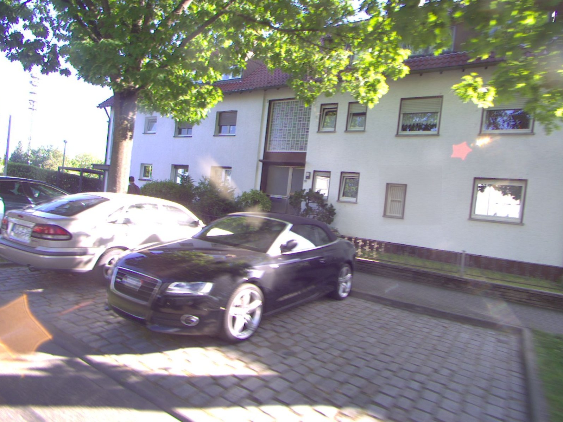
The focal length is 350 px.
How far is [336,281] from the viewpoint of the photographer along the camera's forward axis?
19.6ft

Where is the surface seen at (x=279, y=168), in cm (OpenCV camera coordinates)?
(-6, -193, 1668)

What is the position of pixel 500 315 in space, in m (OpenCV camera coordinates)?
(3.70, 1.70, 5.68)

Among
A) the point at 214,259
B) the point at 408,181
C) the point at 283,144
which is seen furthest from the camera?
the point at 283,144

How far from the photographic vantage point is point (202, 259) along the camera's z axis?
13.0ft

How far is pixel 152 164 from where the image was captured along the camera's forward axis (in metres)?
21.1

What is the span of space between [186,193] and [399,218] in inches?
309

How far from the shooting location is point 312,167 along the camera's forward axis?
15.2m

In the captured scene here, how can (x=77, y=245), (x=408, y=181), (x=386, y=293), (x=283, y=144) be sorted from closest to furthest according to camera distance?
(x=77, y=245) → (x=386, y=293) → (x=408, y=181) → (x=283, y=144)

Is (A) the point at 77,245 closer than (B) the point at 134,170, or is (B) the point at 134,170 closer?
(A) the point at 77,245

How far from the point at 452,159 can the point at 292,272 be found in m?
9.81

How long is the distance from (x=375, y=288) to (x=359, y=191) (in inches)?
296

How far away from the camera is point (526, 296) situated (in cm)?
670

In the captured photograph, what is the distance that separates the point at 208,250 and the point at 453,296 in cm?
512

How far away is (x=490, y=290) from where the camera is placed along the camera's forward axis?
277 inches

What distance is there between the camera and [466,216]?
38.5 feet

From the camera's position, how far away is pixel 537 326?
5.21 metres

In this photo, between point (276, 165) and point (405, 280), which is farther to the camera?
point (276, 165)

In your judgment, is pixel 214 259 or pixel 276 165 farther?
pixel 276 165

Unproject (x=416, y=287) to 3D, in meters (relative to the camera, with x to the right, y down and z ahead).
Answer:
(2.93, 1.59, 7.39)

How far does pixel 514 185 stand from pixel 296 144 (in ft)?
29.0

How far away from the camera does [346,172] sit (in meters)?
14.3

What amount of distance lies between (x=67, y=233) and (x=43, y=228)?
355 mm
